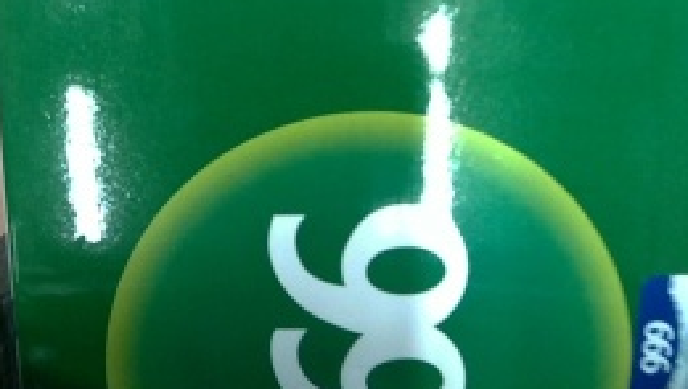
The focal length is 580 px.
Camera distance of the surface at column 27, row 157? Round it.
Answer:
0.06 m, roughly.
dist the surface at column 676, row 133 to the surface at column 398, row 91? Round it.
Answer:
Roughly 0.03 m in a straight line.
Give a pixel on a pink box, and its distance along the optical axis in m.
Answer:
I can't find the pink box in this picture.
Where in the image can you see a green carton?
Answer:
column 371, row 263
